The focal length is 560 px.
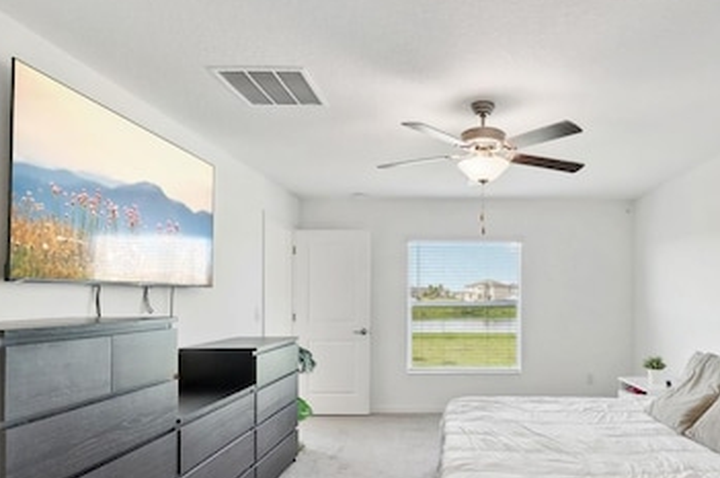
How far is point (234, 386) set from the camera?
365 centimetres

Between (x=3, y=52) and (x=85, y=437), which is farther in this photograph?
(x=3, y=52)

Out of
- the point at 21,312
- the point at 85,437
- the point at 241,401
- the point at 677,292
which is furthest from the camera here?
the point at 677,292

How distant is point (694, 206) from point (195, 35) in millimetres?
3903

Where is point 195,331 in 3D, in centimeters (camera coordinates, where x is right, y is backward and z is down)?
(-109, -405, 66)

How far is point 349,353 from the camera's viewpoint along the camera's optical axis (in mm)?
6112

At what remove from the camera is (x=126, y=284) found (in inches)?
122

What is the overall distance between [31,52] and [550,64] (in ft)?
7.35

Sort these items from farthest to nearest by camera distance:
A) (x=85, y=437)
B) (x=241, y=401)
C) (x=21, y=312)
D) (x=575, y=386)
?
(x=575, y=386)
(x=241, y=401)
(x=21, y=312)
(x=85, y=437)

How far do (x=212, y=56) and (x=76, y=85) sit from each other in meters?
0.68

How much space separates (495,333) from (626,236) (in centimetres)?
185

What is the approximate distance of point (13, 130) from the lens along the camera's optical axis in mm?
2404

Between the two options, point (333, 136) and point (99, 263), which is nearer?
point (99, 263)

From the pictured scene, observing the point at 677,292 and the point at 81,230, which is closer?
the point at 81,230

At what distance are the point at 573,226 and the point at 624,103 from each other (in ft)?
10.4

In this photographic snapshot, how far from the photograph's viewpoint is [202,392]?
11.6 feet

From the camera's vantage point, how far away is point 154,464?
2442mm

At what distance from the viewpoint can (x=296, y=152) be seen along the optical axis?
14.7 ft

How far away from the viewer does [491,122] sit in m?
3.43

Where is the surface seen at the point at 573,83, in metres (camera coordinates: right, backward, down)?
(1.09, -2.78, -0.79)

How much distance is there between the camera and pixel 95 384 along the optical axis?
211 centimetres

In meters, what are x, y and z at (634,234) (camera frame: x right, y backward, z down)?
(3.08, -5.81, -0.06)

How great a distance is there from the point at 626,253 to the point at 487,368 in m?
2.06
